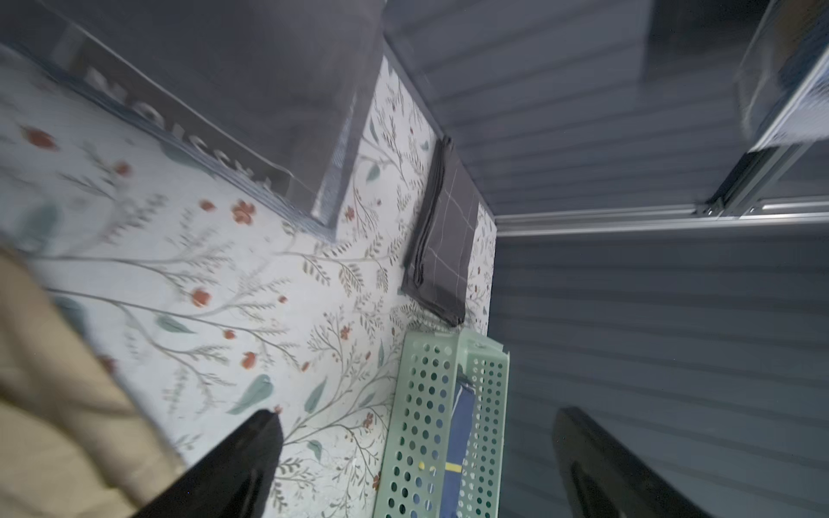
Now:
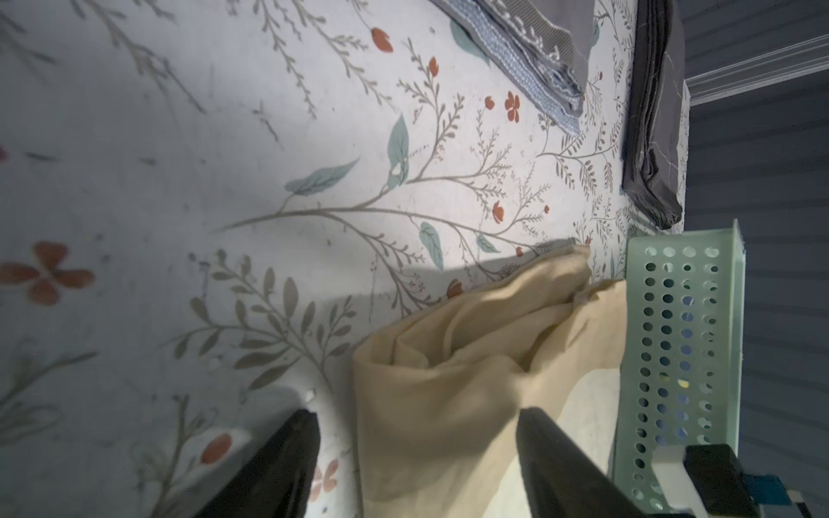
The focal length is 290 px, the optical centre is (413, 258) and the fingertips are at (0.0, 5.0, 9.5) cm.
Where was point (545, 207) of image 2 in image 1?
[280, 297]
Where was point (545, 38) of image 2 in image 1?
[259, 171]
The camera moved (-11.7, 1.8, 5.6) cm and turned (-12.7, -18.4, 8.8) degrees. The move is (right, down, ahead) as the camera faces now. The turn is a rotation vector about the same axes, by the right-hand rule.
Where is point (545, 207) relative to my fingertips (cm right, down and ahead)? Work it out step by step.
Same point in image 1: (280, 297)
Lens distortion: small
With the camera's turn undone = (280, 297) rotated by (12.7, 18.4, -8.8) degrees = (384, 243)
Shift in x = 384 − 545 = -161 px
Pixels from centre = 384 − 413 = -29 px
Depth = (focal length × move right − pixels from centre × move ahead) / shift = (290 × (-11.7) − (-29) × 5.6) / (-161) = (-3393 − (-162.4)) / (-161) = -3230.6 / (-161) = 20.1 cm
Right of the camera ≈ 9.1 cm
Down from the camera ≈ -3.3 cm
Offset = (right, down, depth) − fingertips = (9.1, -3.3, 20.1) − (0.0, 5.0, 9.5) = (9.1, -8.3, 10.6) cm
Between the fingers? no
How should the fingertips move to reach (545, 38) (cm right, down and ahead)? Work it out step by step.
Same point in image 1: (259, 171)
Lens distortion: small
With the camera's turn undone = (259, 171) rotated by (12.7, 18.4, -8.8) degrees = (341, 128)
Shift in x = 341 − 545 = -204 px
Pixels from centre = 341 − 413 = -72 px
Depth = (focal length × move right − pixels from centre × move ahead) / shift = (290 × (-11.7) − (-72) × 5.6) / (-204) = (-3393 − (-403.2)) / (-204) = -2989.8 / (-204) = 14.7 cm
Right of the camera ≈ 6.7 cm
Down from the camera ≈ -10.4 cm
Offset = (right, down, depth) − fingertips = (6.7, -10.4, 14.7) − (0.0, 5.0, 9.5) = (6.7, -15.4, 5.2) cm
Between the fingers? no
